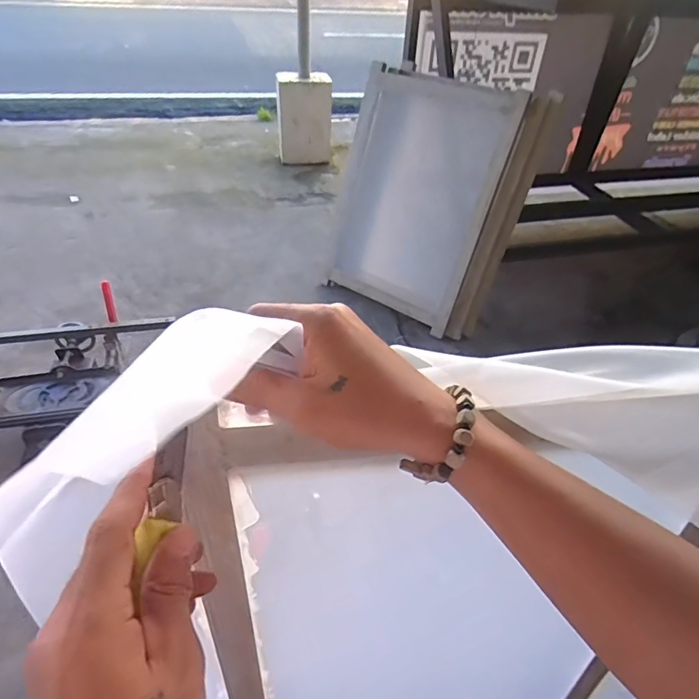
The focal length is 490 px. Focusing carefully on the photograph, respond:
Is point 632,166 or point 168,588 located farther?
point 632,166

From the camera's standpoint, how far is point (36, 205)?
2285mm

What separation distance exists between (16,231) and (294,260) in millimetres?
1235

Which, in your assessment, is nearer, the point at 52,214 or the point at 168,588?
the point at 168,588

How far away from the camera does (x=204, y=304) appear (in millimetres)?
1623

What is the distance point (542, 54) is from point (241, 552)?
203.3cm

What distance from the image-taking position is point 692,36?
1.794 metres

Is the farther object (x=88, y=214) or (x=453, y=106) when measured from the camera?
(x=88, y=214)

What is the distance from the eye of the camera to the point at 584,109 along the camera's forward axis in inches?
79.63

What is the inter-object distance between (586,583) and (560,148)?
7.475ft

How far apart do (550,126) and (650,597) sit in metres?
1.313

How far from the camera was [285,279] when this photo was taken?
5.701ft

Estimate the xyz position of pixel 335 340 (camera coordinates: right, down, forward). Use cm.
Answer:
(-0.8, -0.5, 26.6)

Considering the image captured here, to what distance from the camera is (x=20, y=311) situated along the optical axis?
5.210 ft

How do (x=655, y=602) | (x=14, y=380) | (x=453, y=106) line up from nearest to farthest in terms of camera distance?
(x=655, y=602) → (x=14, y=380) → (x=453, y=106)

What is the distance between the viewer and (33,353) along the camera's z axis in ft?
4.250

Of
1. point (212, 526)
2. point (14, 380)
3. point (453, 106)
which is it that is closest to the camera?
point (212, 526)

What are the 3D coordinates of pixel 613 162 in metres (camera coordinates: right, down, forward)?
(1.244, -0.880, 2.303)

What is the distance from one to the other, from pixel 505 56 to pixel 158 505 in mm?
2043

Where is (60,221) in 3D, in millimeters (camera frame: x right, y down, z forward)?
(-1258, -559, 2131)

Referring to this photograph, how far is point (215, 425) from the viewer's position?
31.3 cm

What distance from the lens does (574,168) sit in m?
2.200

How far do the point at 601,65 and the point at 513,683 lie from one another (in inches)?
82.06
